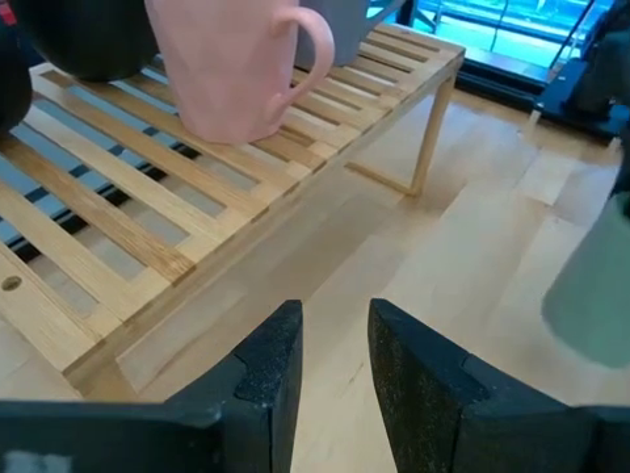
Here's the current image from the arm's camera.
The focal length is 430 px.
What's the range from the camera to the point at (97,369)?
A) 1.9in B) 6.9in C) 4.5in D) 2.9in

B

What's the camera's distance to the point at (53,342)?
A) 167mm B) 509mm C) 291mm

A

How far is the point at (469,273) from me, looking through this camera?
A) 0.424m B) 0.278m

A

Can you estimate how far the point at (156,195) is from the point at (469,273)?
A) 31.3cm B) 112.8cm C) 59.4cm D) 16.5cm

A

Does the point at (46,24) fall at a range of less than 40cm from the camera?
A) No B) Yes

B

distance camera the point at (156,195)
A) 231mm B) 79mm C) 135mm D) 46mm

A

